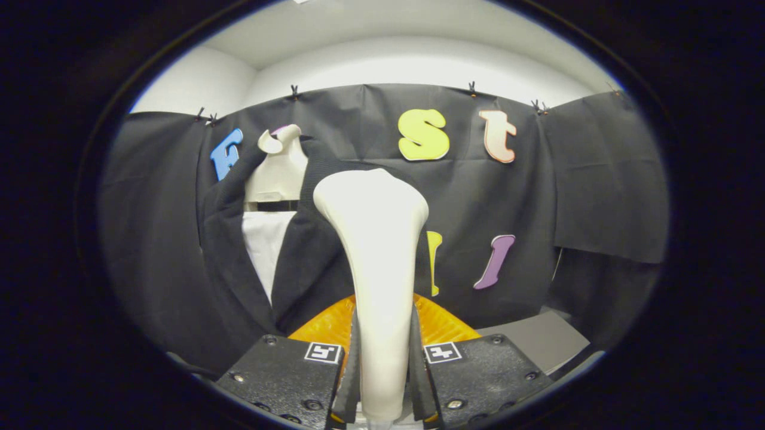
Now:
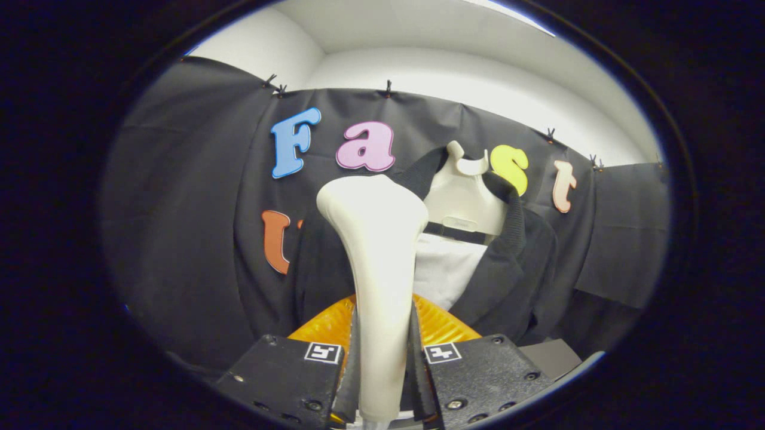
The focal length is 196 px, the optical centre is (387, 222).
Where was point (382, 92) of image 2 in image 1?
[290, 97]
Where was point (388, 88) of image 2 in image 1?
[294, 92]
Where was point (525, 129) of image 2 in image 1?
[438, 89]
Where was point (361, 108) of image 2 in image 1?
[275, 117]
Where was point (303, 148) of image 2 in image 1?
[235, 165]
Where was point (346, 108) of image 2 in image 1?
[263, 120]
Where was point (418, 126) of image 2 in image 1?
[324, 118]
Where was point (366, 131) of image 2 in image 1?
hidden
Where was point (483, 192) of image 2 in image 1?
[298, 162]
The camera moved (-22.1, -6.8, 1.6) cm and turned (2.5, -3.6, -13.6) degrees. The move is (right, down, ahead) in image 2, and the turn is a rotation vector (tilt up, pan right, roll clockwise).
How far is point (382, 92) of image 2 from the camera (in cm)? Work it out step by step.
In image 1: (290, 97)
Lens distortion: too large to triangulate
Depth ≈ 66.5 cm
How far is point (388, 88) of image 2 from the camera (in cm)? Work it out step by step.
In image 1: (294, 92)
Lens distortion: too large to triangulate
Depth ≈ 65.6 cm
